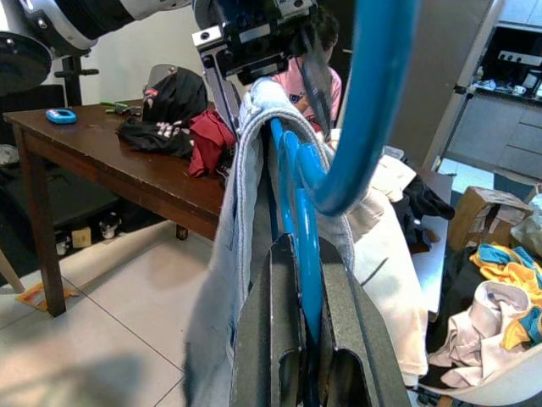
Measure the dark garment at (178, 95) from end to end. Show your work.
Actual size ≈ 15.2 cm
Opposite edges: (145, 95), (207, 95)
Size in pixels = 207 − 145 = 62 px
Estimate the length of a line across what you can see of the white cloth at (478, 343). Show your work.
Actual size ≈ 22.6 cm
Opposite edges: (443, 383), (525, 292)
Size in pixels = √((525 − 443)² + (383 − 292)²) = 122 px
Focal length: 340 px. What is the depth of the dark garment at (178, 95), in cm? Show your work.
Distance from the camera = focal length × actual size ÷ size in pixels = 340 × 15.2 ÷ 62 = 83.4 cm
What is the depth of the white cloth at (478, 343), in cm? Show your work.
Distance from the camera = focal length × actual size ÷ size in pixels = 340 × 22.6 ÷ 122 = 63.0 cm
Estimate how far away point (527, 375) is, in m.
0.572
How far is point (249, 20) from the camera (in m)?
0.219
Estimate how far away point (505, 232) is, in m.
1.554
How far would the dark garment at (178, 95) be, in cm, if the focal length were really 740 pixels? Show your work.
Distance from the camera = focal length × actual size ÷ size in pixels = 740 × 15.2 ÷ 62 = 181.4 cm
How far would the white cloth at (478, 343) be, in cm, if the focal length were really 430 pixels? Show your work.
Distance from the camera = focal length × actual size ÷ size in pixels = 430 × 22.6 ÷ 122 = 79.7 cm
